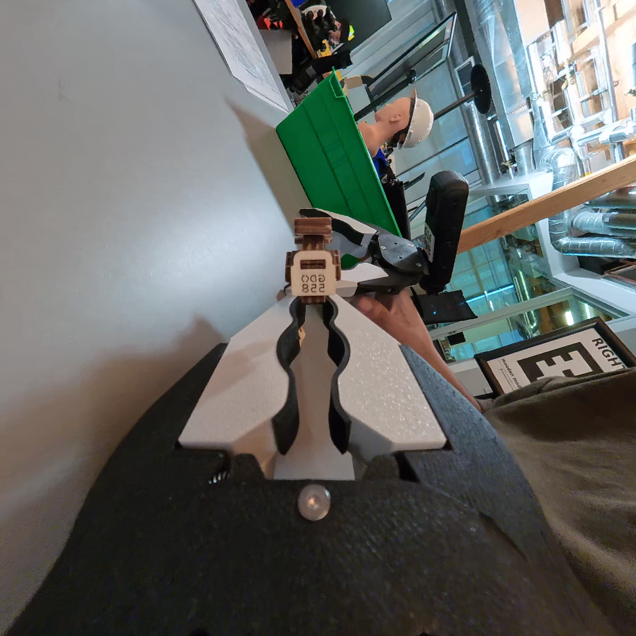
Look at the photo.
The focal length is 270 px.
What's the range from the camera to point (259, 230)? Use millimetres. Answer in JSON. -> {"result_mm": 235}
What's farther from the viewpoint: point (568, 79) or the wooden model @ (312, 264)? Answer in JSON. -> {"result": "point (568, 79)"}
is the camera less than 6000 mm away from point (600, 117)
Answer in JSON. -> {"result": true}
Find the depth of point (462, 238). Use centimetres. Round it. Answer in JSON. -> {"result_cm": 259}
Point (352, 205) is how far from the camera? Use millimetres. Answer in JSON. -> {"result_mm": 396}
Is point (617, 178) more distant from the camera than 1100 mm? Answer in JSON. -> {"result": true}
